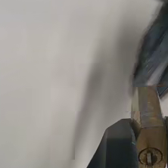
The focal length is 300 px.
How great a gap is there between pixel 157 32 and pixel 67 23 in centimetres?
15.9

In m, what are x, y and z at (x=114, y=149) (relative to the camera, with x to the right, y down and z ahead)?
(0.008, 0.017, 0.075)

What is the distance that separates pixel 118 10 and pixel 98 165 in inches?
12.56

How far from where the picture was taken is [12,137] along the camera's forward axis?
0.203 meters

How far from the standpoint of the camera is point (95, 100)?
0.818ft

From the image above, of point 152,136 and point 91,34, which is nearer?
point 152,136

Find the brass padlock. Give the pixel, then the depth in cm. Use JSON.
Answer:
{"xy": [148, 134], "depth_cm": 9.1}

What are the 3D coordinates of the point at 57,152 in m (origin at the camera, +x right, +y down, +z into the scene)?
(-0.018, 0.047, 0.205)

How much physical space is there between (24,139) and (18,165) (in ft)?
0.064

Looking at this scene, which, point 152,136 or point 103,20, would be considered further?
point 103,20

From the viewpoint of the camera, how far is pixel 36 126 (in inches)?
8.45

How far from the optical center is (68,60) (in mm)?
276

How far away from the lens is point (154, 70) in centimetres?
16.5

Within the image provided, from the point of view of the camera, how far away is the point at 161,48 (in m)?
0.167

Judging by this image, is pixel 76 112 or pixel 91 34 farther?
pixel 91 34

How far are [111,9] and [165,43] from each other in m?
0.210

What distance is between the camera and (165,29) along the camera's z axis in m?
0.168

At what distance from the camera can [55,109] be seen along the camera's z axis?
231mm
